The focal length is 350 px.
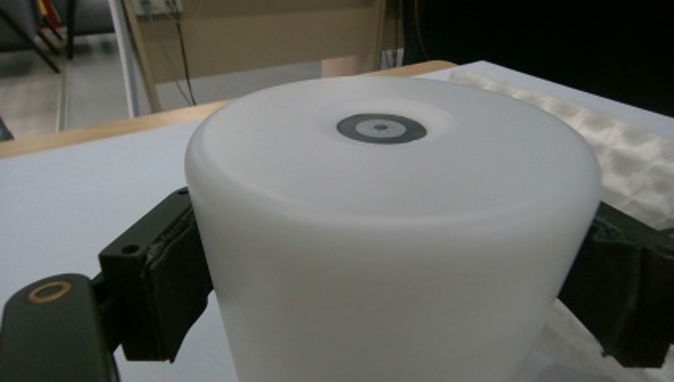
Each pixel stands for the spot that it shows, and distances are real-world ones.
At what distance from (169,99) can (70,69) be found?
63.54 inches

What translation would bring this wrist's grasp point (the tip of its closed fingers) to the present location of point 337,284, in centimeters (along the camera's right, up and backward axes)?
(-1.0, -1.2, 6.0)

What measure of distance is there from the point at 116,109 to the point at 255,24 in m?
1.037

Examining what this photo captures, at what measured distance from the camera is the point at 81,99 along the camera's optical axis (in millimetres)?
2052

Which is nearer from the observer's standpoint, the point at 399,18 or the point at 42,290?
the point at 42,290

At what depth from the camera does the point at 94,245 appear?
0.731ft

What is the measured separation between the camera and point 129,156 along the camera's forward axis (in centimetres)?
31.0

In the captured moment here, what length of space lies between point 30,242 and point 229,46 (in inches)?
56.64

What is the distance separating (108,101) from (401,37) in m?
1.742

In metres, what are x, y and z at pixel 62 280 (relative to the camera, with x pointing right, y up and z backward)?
(-0.052, -0.017, -0.065)

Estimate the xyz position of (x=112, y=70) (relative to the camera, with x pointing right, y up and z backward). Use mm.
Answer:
(-1619, 866, -2464)

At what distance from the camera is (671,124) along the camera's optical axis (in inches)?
14.99

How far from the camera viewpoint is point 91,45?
299.5 cm

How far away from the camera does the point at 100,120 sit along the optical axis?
1826 mm

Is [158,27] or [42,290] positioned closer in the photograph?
[42,290]

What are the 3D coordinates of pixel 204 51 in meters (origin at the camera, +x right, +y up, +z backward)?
(-0.555, 0.584, -1.439)

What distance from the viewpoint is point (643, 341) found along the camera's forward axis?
67mm

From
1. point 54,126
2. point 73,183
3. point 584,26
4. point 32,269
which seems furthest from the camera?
point 54,126

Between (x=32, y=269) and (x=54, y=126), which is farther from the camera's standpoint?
(x=54, y=126)

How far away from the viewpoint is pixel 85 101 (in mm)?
2039

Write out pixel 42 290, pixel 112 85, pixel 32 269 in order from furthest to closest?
pixel 112 85 > pixel 32 269 > pixel 42 290

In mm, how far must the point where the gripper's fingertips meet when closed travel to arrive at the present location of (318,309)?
60

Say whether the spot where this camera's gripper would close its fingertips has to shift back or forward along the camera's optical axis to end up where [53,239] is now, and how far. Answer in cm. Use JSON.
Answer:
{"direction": "forward", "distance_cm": 11.5}

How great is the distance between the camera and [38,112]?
1894 mm

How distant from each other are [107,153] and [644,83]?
1.016 m

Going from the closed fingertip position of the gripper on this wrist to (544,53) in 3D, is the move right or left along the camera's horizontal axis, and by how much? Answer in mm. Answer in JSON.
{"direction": "right", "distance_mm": 564}

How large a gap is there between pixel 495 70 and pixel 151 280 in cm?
57.1
